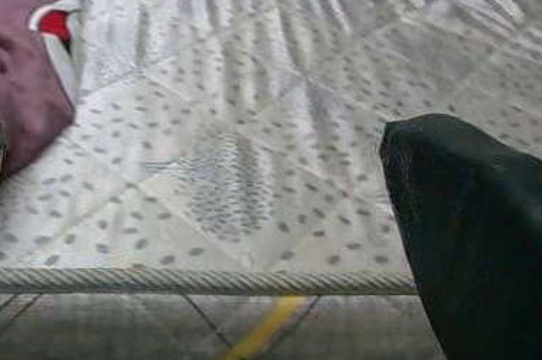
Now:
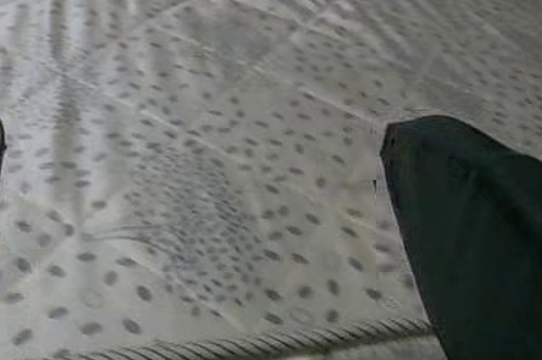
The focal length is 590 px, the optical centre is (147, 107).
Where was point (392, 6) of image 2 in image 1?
out of view
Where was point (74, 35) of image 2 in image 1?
[306, 49]
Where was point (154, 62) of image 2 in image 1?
[377, 74]
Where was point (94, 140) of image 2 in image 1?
[344, 131]
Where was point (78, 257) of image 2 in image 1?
[356, 212]
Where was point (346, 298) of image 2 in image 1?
out of view
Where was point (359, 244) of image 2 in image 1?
out of view
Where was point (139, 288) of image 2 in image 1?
hidden
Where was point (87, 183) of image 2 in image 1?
[348, 162]
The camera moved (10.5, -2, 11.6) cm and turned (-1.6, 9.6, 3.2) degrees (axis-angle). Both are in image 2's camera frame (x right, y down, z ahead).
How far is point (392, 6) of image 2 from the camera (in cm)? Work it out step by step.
Match in image 1: out of view, so can't triangulate
Depth ≈ 57.1 cm
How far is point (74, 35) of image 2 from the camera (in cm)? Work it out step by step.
Match in image 1: (306, 49)
Lens distortion: small
Without the rotation = (306, 49) rotated by (1.6, -9.6, -3.2) degrees = (200, 28)
Disparity in x = 200 − 74 = 126 px
Pixels from centre = 200 − 147 = 53 px
Depth = (focal length × move right − pixels from centre × move ahead) / disparity = (590 × 10.5 − 53 × 11.6) / 126 = (6195 − 614.8) / 126 = 5580.2 / 126 = 44.3 cm
